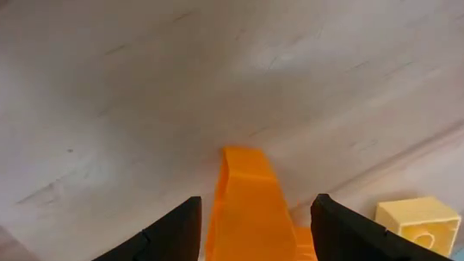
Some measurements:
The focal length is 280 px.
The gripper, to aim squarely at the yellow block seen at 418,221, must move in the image down.
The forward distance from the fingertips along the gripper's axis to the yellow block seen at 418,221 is 1.9 cm.
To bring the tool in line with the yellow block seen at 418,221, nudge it right.
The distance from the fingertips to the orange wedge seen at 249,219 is 0.7 cm.
